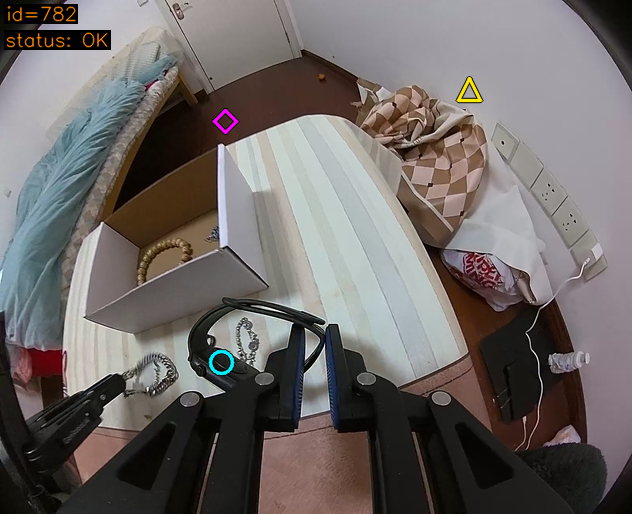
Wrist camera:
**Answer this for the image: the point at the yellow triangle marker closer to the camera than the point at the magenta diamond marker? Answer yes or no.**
Yes.

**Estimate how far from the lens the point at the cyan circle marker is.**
About 11.9 centimetres.

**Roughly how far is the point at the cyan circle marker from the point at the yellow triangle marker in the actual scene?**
Roughly 79.0 centimetres.

